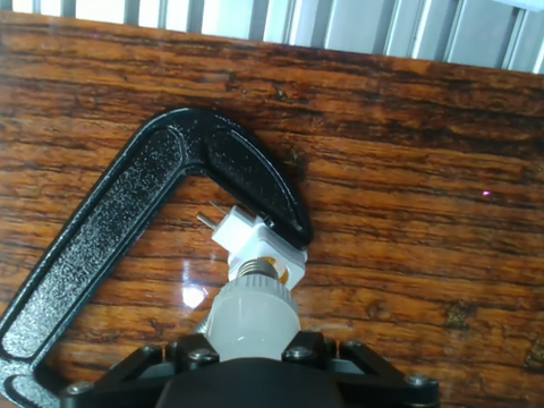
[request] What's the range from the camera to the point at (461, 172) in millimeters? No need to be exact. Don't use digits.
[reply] three hundred sixty millimetres
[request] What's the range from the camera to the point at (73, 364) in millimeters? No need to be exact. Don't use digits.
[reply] four hundred nineteen millimetres
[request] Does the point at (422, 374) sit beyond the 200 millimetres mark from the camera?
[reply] yep
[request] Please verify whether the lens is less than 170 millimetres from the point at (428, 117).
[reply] nope
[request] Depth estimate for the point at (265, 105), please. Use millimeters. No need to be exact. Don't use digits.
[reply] three hundred forty-three millimetres
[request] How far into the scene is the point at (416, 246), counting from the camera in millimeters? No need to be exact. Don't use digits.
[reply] three hundred eighty millimetres
